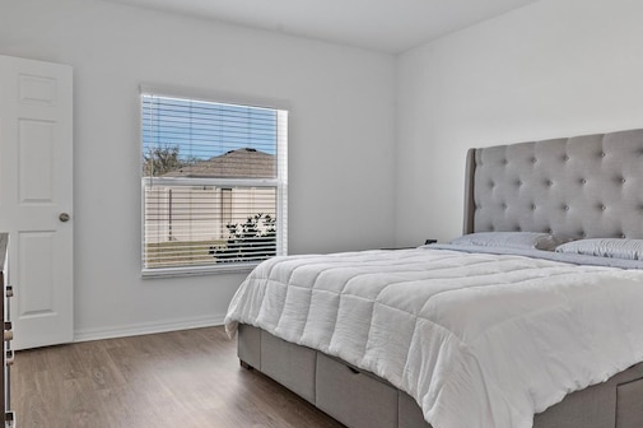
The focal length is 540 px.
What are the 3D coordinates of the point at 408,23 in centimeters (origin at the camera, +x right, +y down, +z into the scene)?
(70, -154, 437)

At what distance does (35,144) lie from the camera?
12.0 feet

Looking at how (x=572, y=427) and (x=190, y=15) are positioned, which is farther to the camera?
(x=190, y=15)

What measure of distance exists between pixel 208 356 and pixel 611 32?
3320 mm

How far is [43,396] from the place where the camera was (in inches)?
109

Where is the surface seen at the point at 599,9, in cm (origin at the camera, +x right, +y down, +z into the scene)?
(180, -132, 345)

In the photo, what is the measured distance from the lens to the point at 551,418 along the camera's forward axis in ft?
5.80

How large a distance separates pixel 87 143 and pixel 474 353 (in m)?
3.28

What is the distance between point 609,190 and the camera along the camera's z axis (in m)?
3.28

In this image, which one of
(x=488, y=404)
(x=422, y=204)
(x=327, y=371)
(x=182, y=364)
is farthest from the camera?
(x=422, y=204)

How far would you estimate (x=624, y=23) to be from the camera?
3.31 m

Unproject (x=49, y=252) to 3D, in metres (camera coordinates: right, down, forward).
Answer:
(-1.85, 0.26, 3.70)

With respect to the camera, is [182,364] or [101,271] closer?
[182,364]

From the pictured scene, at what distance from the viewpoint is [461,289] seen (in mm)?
1943

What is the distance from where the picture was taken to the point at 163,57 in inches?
164

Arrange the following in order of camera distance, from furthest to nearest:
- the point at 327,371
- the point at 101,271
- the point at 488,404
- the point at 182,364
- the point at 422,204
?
the point at 422,204, the point at 101,271, the point at 182,364, the point at 327,371, the point at 488,404

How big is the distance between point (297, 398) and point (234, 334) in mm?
655

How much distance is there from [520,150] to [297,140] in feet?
6.24

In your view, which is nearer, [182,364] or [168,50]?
[182,364]

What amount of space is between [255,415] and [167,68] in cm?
280

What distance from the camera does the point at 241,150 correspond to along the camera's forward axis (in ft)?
14.9

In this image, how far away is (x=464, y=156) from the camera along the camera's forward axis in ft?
14.7

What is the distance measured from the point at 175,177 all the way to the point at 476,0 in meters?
2.60
